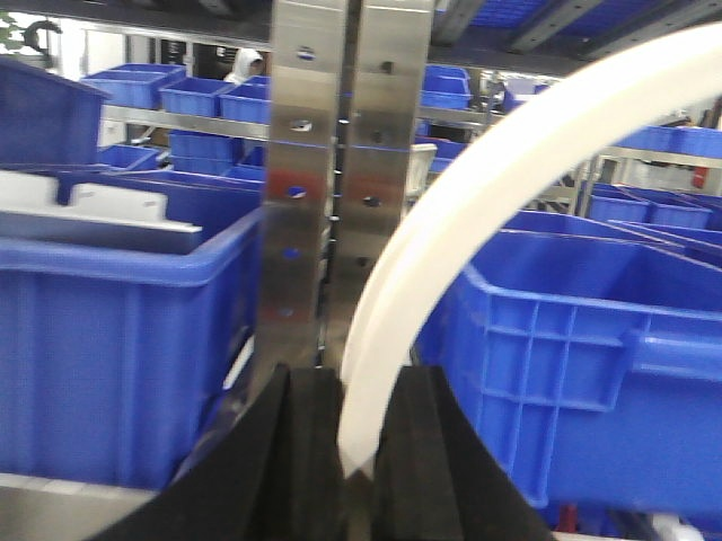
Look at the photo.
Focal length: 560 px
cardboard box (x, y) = not found
pixel (323, 320) depth from viewpoint (centimeters) = 43.9
pixel (631, 354) camera range (centimeters) = 37.7
curved white PVC pipe position in the image = (530, 135)
